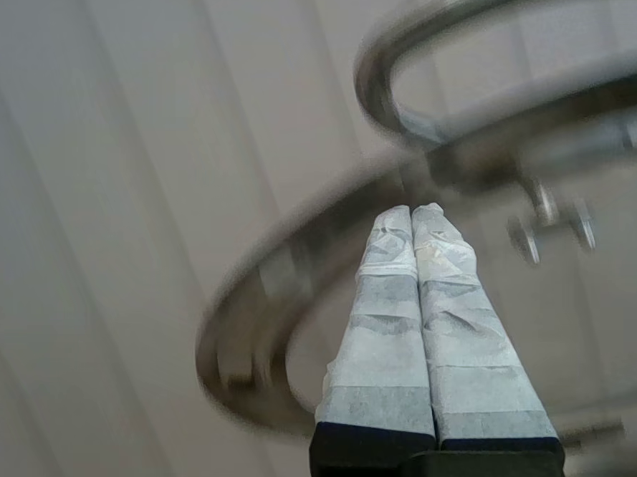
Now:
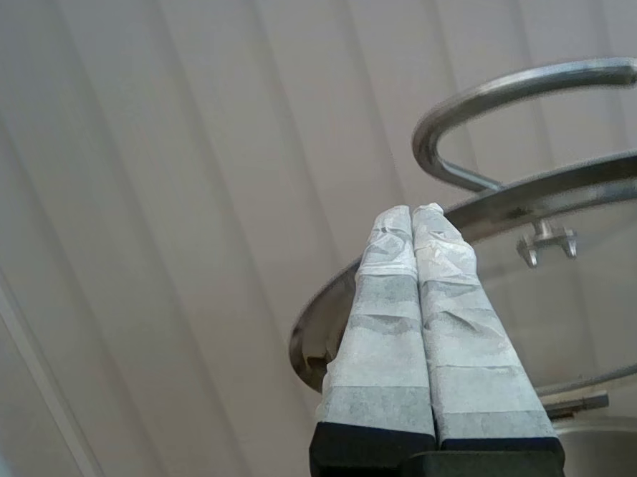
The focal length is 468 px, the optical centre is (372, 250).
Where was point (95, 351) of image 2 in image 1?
[1, 379]
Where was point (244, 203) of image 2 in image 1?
[181, 196]
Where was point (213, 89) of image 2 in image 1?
[138, 59]
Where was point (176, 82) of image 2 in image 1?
[93, 50]
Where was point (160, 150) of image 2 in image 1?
[76, 133]
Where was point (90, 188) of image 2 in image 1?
out of view
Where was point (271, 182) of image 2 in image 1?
[213, 171]
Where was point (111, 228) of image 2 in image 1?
[17, 229]
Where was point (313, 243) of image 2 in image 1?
[266, 243]
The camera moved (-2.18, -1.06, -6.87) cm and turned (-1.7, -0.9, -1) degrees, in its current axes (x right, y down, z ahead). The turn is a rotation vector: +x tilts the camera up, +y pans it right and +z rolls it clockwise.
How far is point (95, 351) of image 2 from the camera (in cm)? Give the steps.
Match in image 1: (1, 379)
Lens distortion: small
Corrected for the turn = (1, 379) rotated by (1.7, 0.9, 1) degrees = (13, 356)
Shift in x = 13 - 95 = -82 px
Pixels from centre = 13 - 372 = -359 px
Depth = (focal length × move right - pixels from centre × move ahead) / shift = (468 × (-2.18) - (-359) × (-6.87)) / (-82) = (-1020.24 - 2466.33) / (-82) = -3486.57 / (-82) = 42.5 cm
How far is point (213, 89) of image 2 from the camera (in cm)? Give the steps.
Match in image 1: (138, 59)
Lens distortion: small
Corrected for the turn = (138, 59) rotated by (1.7, 0.9, 1) degrees = (148, 40)
Shift in x = 148 - 213 = -65 px
Pixels from centre = 148 - 372 = -224 px
Depth = (focal length × move right - pixels from centre × move ahead) / shift = (468 × (-2.18) - (-224) × (-6.87)) / (-65) = (-1020.24 - 1538.88) / (-65) = -2559.12 / (-65) = 39.4 cm
